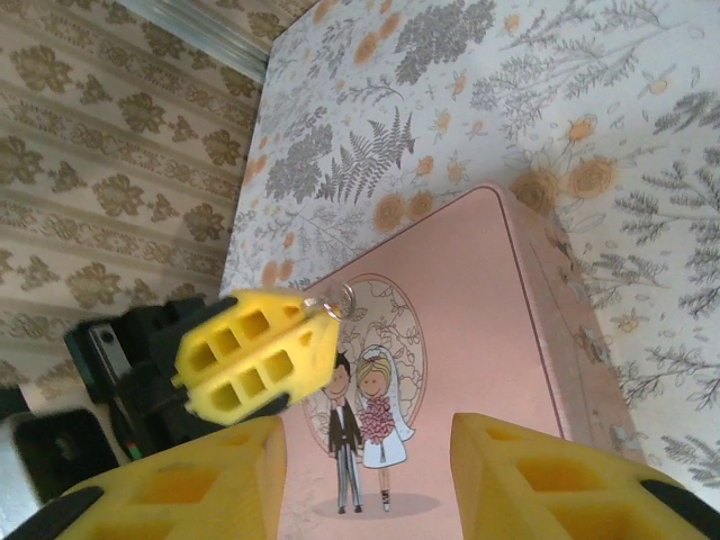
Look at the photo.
<question>sideways offset the cartoon couple vs gripper
Answer in cm.</question>
<answer>right 1.2</answer>
<question>Along the approach direction, how far must the gripper still advance to reach the cartoon couple (cm)? Number only.</question>
<answer>11.8</answer>
